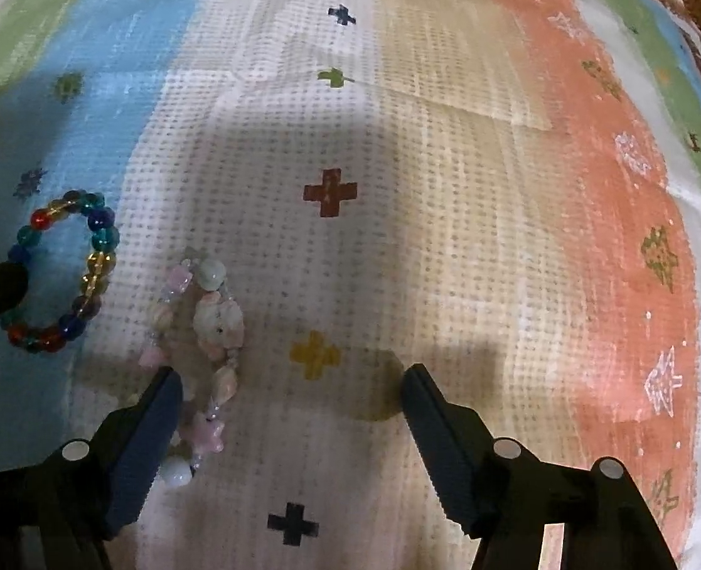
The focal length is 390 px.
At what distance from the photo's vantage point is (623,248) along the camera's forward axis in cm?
16.2

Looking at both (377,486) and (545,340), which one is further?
(545,340)

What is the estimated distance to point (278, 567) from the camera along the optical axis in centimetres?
10.1

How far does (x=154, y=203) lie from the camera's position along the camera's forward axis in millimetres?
132

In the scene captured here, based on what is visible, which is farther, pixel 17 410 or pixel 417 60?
pixel 417 60

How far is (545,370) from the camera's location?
13.7cm

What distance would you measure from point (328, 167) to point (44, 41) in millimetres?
222

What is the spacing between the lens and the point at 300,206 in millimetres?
139

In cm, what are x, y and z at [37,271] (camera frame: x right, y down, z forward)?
(-12.5, -0.5, 11.8)

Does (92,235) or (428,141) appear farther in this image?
(428,141)

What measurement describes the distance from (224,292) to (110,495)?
8.0 centimetres

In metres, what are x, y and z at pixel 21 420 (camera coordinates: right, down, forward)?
(-0.124, 0.054, 0.101)

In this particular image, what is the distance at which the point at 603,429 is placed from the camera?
13.5 cm

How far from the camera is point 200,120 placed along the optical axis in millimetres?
145

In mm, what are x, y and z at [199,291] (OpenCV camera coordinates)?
(-51, 2, 125)

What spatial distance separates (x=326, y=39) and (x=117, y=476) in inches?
7.85

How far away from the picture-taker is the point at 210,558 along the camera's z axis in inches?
3.93

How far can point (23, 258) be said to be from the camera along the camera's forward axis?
0.384 ft

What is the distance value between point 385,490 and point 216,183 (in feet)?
0.412

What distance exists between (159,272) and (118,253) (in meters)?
0.020

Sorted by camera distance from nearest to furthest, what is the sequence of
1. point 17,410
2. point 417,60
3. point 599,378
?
point 17,410, point 599,378, point 417,60

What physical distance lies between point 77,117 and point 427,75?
17.4 centimetres

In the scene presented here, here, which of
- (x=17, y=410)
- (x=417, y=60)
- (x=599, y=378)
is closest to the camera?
(x=17, y=410)
